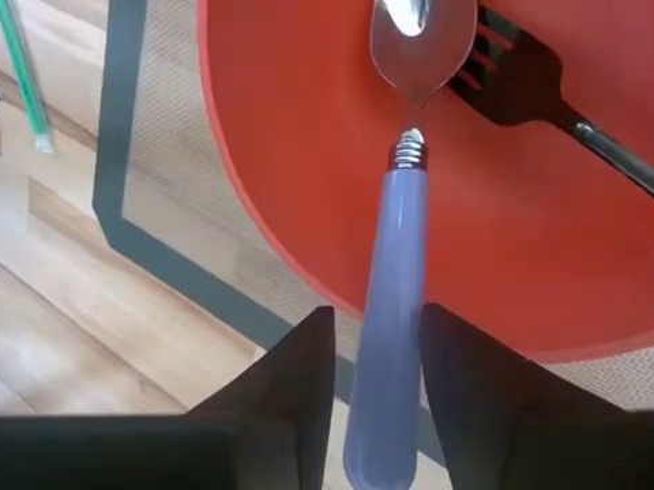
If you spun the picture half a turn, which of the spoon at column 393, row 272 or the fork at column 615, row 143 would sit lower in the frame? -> The fork.
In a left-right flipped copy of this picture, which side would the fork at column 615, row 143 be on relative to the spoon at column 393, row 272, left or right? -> Left.
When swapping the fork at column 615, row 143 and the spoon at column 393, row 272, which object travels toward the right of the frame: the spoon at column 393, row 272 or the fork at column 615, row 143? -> The spoon.
